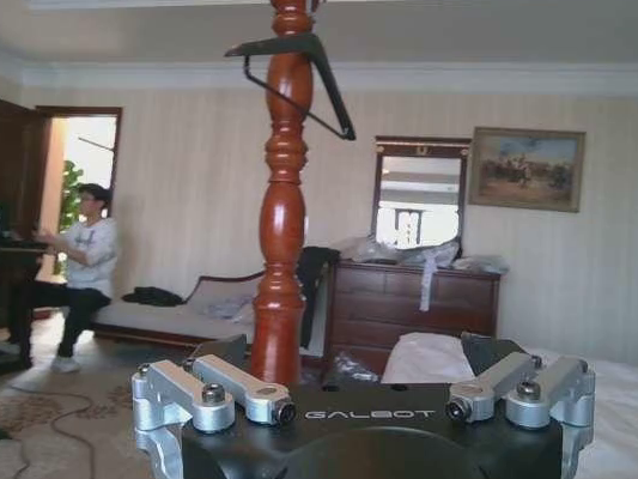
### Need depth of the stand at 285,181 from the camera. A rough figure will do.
0.8 m

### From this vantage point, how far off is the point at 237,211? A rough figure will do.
4.1 m

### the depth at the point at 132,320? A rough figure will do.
3.4 m

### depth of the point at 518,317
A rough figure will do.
3.5 m

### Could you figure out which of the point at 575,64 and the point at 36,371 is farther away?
The point at 575,64

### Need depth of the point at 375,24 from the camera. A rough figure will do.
3.2 m

